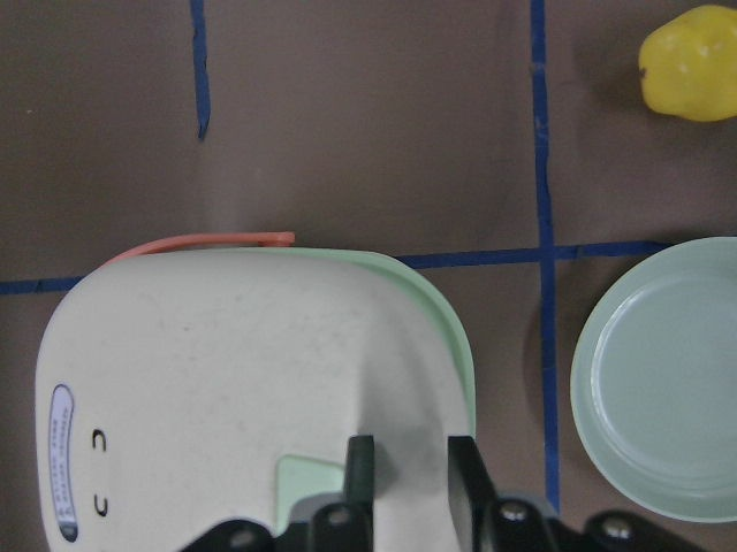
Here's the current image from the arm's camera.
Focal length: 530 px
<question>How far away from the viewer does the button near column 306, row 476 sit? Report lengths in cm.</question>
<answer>Roughly 18.0cm</answer>
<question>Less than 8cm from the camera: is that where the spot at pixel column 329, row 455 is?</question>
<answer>No</answer>
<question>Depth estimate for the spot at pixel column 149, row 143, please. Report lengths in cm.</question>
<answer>Roughly 39.5cm</answer>
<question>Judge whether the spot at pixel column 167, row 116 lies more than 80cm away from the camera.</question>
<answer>No</answer>
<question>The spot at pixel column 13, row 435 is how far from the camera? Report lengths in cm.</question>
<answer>Roughly 41.3cm</answer>
